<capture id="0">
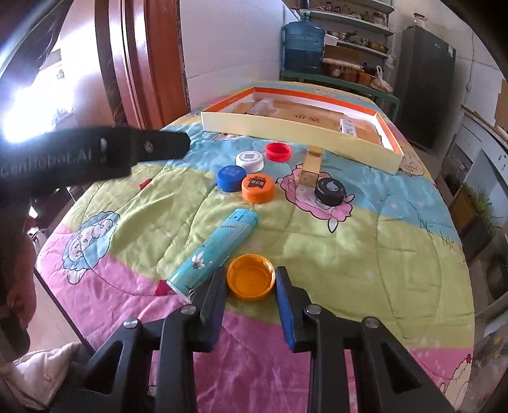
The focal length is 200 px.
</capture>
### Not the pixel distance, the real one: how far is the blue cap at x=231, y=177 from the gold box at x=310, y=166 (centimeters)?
~7.9 cm

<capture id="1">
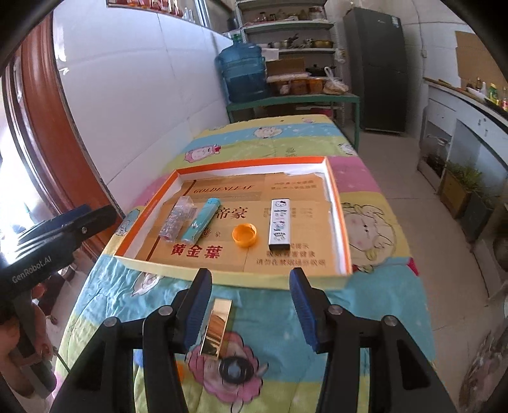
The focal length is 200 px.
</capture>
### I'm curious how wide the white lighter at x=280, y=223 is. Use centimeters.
Close to 2.6 cm.

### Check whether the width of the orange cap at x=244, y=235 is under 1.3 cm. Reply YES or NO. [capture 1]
NO

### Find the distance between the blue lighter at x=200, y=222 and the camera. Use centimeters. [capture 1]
Looks like 26.7 cm.

